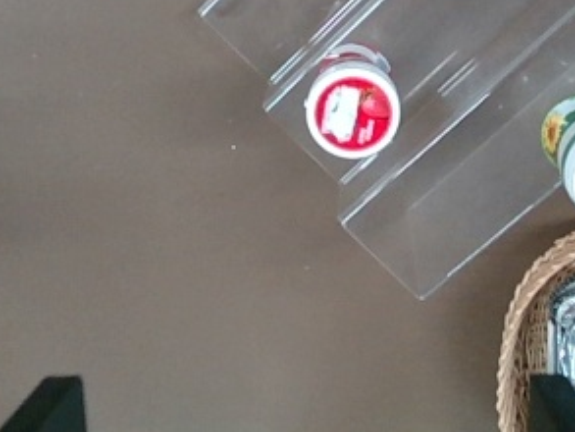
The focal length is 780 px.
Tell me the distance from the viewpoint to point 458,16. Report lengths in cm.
56.0 centimeters
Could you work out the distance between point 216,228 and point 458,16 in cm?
25.4 centimeters
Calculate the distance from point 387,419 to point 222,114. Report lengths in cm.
30.3 centimeters
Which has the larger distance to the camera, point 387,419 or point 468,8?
point 387,419
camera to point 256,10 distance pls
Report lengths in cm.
56.6 centimeters
